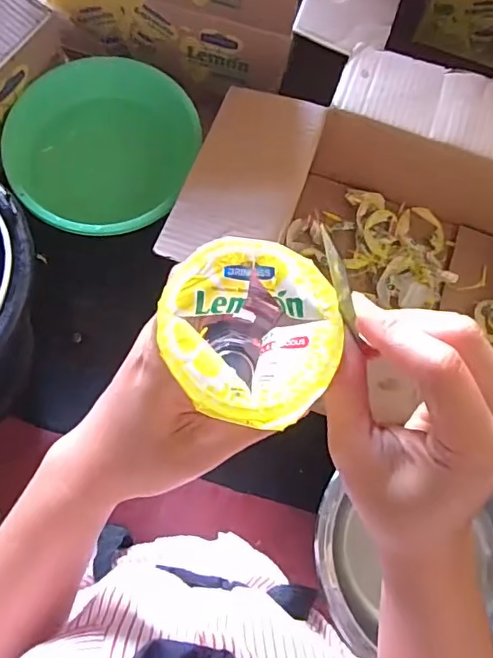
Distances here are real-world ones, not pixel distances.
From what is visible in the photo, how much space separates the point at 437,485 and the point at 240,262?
11.1 cm

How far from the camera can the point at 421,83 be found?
62.0cm

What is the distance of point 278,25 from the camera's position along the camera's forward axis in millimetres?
588

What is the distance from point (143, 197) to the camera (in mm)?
693

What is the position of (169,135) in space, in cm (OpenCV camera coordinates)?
(-10.0, -24.8, 64.3)

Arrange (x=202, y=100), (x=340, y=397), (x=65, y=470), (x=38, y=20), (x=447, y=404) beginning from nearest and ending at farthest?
(x=447, y=404), (x=340, y=397), (x=65, y=470), (x=38, y=20), (x=202, y=100)

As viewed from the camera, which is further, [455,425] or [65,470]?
[65,470]

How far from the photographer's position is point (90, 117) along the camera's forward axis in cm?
62.5

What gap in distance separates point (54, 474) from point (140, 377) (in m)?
0.073

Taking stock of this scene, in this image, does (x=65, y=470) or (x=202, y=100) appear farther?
(x=202, y=100)

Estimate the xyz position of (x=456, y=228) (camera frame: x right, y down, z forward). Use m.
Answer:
(0.267, -0.134, 0.698)

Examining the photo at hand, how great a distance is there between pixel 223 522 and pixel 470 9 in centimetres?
76.1

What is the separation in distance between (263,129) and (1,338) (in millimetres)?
361

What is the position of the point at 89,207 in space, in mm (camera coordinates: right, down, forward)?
(-215, -166, 680)

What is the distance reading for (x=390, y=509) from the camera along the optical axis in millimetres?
211

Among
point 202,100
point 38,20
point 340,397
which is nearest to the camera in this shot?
point 340,397

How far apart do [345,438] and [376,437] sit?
0.46 inches

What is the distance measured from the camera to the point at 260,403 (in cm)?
20.3

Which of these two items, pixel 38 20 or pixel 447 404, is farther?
pixel 38 20

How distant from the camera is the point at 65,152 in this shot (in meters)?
0.637

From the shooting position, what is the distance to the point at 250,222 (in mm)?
551

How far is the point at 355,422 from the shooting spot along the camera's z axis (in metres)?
0.213

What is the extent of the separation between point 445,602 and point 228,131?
0.485m
